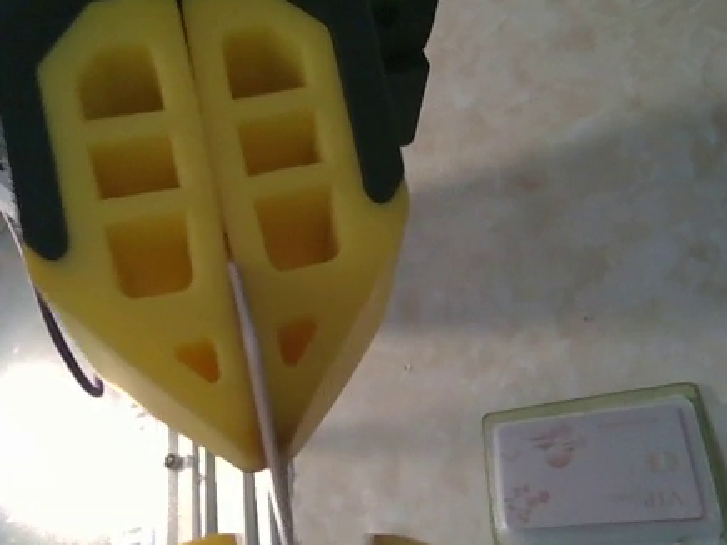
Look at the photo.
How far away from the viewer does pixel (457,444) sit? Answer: 36.7 cm
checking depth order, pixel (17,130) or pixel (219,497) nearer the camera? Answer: pixel (17,130)
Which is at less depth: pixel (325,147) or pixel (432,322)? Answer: pixel (325,147)
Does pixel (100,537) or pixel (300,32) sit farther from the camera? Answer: pixel (100,537)
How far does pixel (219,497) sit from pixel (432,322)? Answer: 17.9 cm
